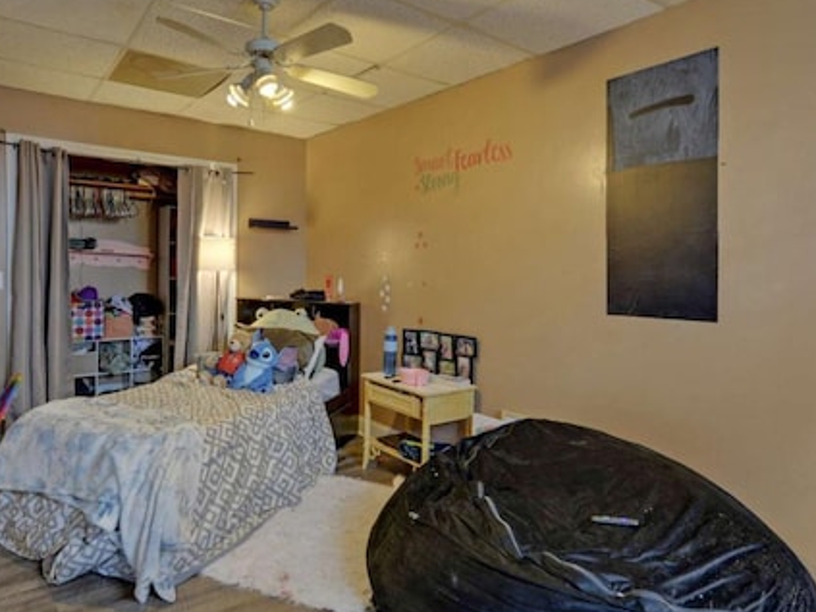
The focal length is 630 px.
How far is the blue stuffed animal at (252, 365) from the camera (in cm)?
368.6
